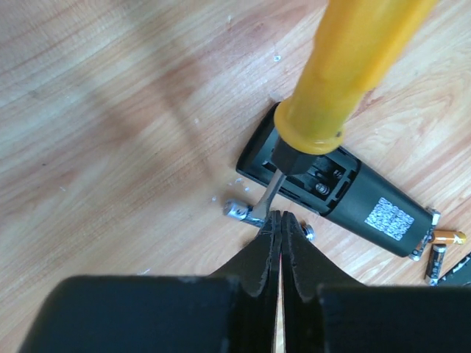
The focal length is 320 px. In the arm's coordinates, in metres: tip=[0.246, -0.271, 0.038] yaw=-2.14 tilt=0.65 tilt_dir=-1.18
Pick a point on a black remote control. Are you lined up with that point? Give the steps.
Black remote control: pixel (349, 194)
Going straight down, the gripper lands at: (259, 193)
Gap right in the image ≈ 0.050 m
Gap up in the image ≈ -0.004 m
Image right, in the arm's axes = (cos(yaw), sin(yaw)) = (cos(-2.14), sin(-2.14)) = (-0.539, -0.842)
Image up, in the arm's axes = (-sin(yaw), cos(yaw)) = (0.842, -0.539)
Move = gap right * image right + gap up * image up = 0.050 * (-0.539, -0.842) + (-0.004) * (0.842, -0.539) = (-0.030, -0.040) m
Goal = tip + move = (0.246, -0.271) + (-0.030, -0.040) = (0.216, -0.311) m
Distance to move = sqrt((-0.030)^2 + (-0.040)^2) = 0.050 m
Lined up (within 0.02 m)? 0.050 >= 0.02, so no
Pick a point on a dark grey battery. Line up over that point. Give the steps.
Dark grey battery: pixel (237, 210)
Going straight down, the gripper lands at: (259, 193)
Gap right in the image ≈ -0.015 m
Gap up in the image ≈ -0.005 m
Image right, in the arm's axes = (cos(yaw), sin(yaw)) = (cos(-2.14), sin(-2.14)) = (-0.539, -0.842)
Image up, in the arm's axes = (-sin(yaw), cos(yaw)) = (0.842, -0.539)
Move = gap right * image right + gap up * image up = -0.015 * (-0.539, -0.842) + (-0.005) * (0.842, -0.539) = (0.004, 0.015) m
Goal = tip + move = (0.246, -0.271) + (0.004, 0.015) = (0.250, -0.256) m
Distance to move = sqrt(0.004^2 + 0.015^2) = 0.016 m
Lined up before the move (within 0.02 m)? 0.016 < 0.02, so yes
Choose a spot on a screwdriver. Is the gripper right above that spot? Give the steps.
Screwdriver: pixel (349, 59)
Going straight down, the gripper lands at: (259, 193)
Gap right in the image ≈ -0.016 m (measured parallel to the ground, though from here the point appears right of the landing spot)
Gap up in the image ≈ 0.070 m
Image right, in the arm's axes = (cos(yaw), sin(yaw)) = (cos(-2.14), sin(-2.14)) = (-0.539, -0.842)
Image up, in the arm's axes = (-sin(yaw), cos(yaw)) = (0.842, -0.539)
Move = gap right * image right + gap up * image up = -0.016 * (-0.539, -0.842) + 0.070 * (0.842, -0.539) = (0.068, -0.024) m
Goal = tip + move = (0.246, -0.271) + (0.068, -0.024) = (0.314, -0.295) m
Distance to move = sqrt(0.068^2 + (-0.024)^2) = 0.072 m
Lined up (within 0.02 m)? 0.072 >= 0.02, so no
